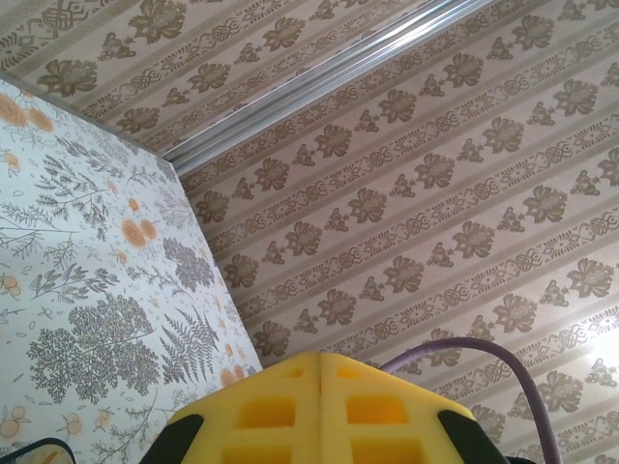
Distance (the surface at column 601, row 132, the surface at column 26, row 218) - 82.4 centimeters
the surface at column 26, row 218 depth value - 33.2 centimeters
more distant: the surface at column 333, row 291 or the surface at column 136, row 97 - The surface at column 333, row 291
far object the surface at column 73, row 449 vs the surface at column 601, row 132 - The surface at column 601, row 132
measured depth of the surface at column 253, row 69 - 62.9 centimeters
